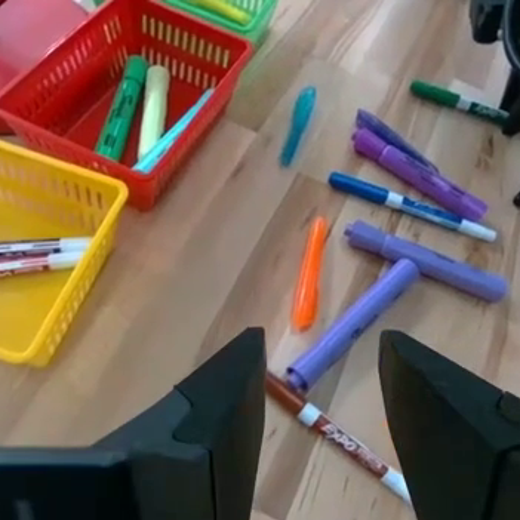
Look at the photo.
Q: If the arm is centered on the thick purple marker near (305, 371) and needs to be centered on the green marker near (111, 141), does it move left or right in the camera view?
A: Left
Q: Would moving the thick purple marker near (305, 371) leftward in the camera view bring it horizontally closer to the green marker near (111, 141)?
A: Yes
